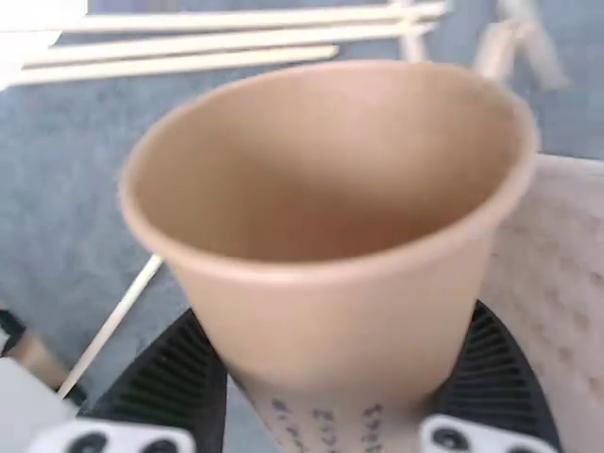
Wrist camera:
Question: depth of pixel (x=29, y=158)
[mm]
Answer: 185

Question: Compute the depth of pixel (x=443, y=45) in camera coordinates. [mm]
Answer: 196

Question: Tell me how far it is between pixel (x=38, y=126) and pixel (x=29, y=158). [mm]
Answer: 14

Question: For this image, determine the depth of pixel (x=126, y=248). [mm]
Answer: 206

Question: Depth reading at pixel (x=38, y=126)? [mm]
Answer: 182

